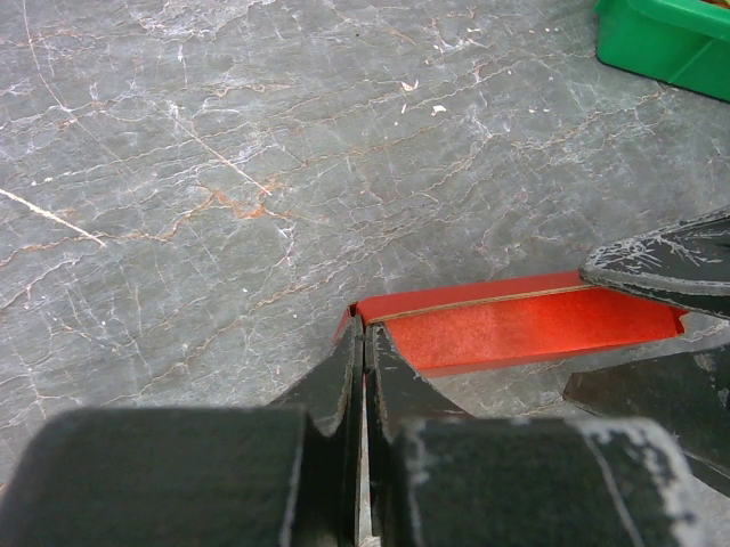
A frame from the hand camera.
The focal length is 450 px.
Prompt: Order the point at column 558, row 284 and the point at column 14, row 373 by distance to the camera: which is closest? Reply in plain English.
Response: Between the point at column 558, row 284 and the point at column 14, row 373, the one closer to the camera is the point at column 558, row 284.

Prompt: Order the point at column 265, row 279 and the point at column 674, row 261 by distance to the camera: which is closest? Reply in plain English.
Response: Between the point at column 265, row 279 and the point at column 674, row 261, the one closer to the camera is the point at column 674, row 261.

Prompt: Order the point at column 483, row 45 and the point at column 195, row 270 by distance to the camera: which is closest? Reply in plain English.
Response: Between the point at column 483, row 45 and the point at column 195, row 270, the one closer to the camera is the point at column 195, row 270.

